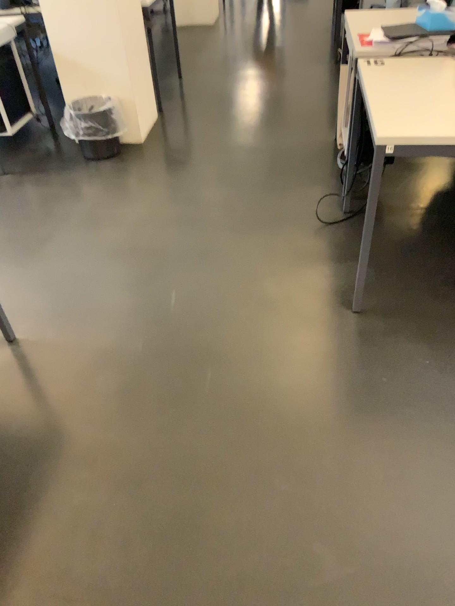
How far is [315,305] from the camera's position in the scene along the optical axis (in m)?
2.08

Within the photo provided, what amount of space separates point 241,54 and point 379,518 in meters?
4.53

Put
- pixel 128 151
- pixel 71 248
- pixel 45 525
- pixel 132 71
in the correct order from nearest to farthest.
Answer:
1. pixel 45 525
2. pixel 71 248
3. pixel 132 71
4. pixel 128 151

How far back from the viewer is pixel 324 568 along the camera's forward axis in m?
1.31

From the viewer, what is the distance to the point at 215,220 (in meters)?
2.63

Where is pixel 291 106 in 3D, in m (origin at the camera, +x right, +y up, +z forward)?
(0.48, 1.41, 3.78)

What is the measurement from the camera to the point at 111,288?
2.25 m

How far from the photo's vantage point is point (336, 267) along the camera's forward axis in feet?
7.43

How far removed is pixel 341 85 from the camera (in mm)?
2406

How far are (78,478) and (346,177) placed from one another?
1873 millimetres

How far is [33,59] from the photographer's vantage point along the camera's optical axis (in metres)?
3.48

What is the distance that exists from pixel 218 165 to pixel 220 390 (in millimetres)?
1746

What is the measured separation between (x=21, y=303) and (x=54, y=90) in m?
2.11

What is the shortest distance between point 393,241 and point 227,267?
791 mm

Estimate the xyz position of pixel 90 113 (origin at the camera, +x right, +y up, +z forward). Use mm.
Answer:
(-853, 1145, 3178)

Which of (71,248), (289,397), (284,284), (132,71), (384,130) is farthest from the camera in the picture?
(132,71)

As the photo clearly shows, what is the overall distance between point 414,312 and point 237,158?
1.63 meters

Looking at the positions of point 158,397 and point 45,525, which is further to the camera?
point 158,397

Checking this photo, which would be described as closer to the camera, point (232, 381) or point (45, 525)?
point (45, 525)

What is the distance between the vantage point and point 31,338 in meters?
2.04

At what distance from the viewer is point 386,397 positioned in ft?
5.58

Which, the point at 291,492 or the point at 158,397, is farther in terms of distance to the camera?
the point at 158,397

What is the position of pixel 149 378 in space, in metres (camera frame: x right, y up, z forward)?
(-0.28, -0.30, 1.84)
